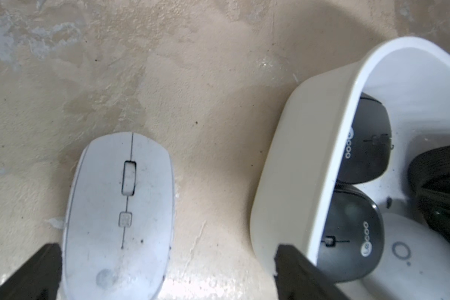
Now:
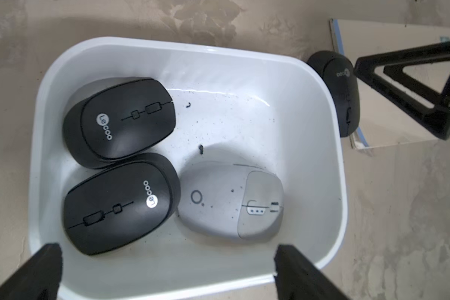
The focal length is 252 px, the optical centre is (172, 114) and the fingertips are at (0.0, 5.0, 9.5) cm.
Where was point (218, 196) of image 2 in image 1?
[432, 264]
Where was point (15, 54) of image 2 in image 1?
[255, 12]
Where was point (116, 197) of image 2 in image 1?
[331, 227]
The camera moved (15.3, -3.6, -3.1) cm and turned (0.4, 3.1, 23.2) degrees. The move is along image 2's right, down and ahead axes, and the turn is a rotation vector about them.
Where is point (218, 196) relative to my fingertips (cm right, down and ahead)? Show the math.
Same point in image 1: (432, 264)
Lens distortion: small
With the camera's turn undone = (432, 264) rotated by (-0.4, -3.1, -23.2) degrees = (442, 152)
Disparity in x = 442 - 218 = 224 px
Pixels from centre = 442 - 172 = 270 px
Depth = (focal length · move right - pixels from centre · move ahead) / disparity = (252 · 15.3 - 270 · (-3.1)) / 224 = (3855.6 - (-837)) / 224 = 4692.6 / 224 = 20.9 cm
Right of the camera ≈ 3.9 cm
Down from the camera ≈ 6.4 cm
From the fingertips = (right, down, depth) - fingertips = (3.9, 6.4, 20.9) - (0.0, 5.0, 9.5) = (3.9, 1.4, 11.4) cm
Between the fingers? no
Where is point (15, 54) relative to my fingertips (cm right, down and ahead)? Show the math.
Same point in image 1: (255, 12)
Lens distortion: small
With the camera's turn undone = (255, 12) rotated by (-0.4, -3.1, -23.2) degrees = (195, -6)
Disparity in x = 195 - 15 = 180 px
Pixels from centre = 195 - 172 = 23 px
Depth = (focal length · move right - pixels from centre · move ahead) / disparity = (252 · 15.3 - 23 · (-3.1)) / 180 = (3855.6 - (-71.3)) / 180 = 3926.9 / 180 = 21.8 cm
Right of the camera ≈ -13.6 cm
Down from the camera ≈ -4.9 cm
From the fingertips = (right, down, depth) - fingertips = (-13.6, -4.9, 21.8) - (0.0, 5.0, 9.5) = (-13.6, -9.9, 12.3) cm
Between the fingers? no
